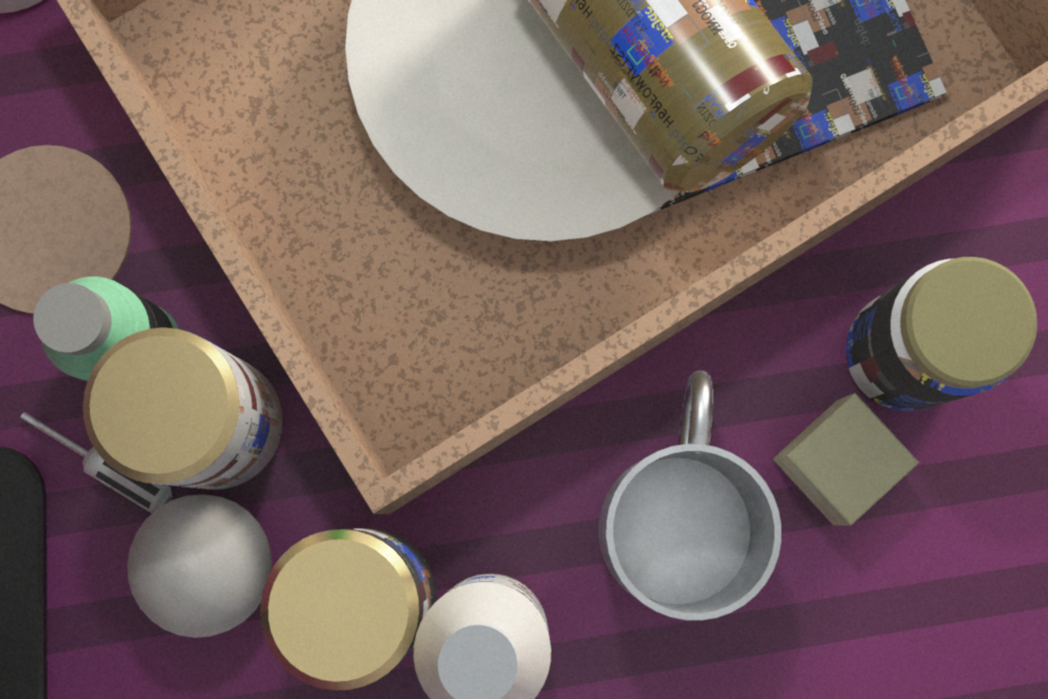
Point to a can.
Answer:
(181, 412)

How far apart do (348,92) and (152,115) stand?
0.11 meters

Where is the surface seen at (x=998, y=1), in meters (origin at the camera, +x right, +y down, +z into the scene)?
(0.234, -0.172, 0.755)

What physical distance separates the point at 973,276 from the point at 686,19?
16.6 cm

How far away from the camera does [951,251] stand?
770 mm

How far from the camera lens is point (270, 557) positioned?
0.72 metres

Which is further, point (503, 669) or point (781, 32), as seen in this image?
point (781, 32)

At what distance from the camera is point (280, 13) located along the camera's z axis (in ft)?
2.57

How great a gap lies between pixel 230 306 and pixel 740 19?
28.9 cm

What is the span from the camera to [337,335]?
0.76 m

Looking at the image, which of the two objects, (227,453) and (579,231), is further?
(579,231)

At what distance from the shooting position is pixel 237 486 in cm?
75.8

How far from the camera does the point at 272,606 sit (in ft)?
2.07

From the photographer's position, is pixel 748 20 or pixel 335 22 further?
pixel 335 22

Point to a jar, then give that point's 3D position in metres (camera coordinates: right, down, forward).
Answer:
(941, 335), at (0.176, -0.006, 0.643)

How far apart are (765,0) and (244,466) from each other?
347 mm

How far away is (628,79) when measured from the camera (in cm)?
68.2

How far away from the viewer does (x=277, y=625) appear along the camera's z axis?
2.068 feet

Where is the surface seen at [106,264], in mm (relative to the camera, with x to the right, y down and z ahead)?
(-210, -43, 767)
